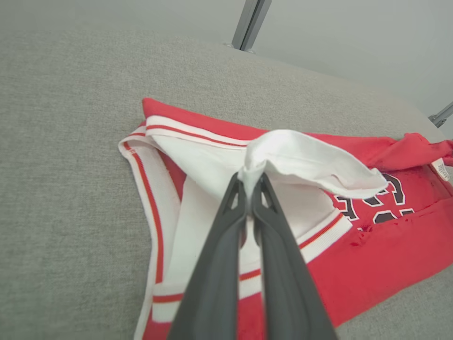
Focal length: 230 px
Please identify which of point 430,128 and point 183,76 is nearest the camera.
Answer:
Pretty sure it's point 183,76.
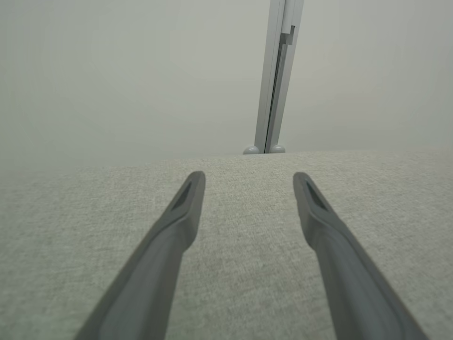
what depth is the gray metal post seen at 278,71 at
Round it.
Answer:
It's about 48 cm away.
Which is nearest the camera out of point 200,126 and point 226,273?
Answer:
The closer one is point 226,273.
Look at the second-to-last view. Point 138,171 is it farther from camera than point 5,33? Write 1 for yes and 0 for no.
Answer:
0
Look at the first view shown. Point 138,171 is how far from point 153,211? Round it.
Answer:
Roughly 3 cm.
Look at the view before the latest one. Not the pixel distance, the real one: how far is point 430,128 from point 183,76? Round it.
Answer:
Somewhere around 55 cm.
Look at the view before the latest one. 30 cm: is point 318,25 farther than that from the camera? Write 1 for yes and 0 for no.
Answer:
1
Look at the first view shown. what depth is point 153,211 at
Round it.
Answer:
Roughly 16 cm.
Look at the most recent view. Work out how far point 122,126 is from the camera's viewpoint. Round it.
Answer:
48 cm, roughly.
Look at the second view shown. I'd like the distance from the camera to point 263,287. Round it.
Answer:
It's about 11 cm away.
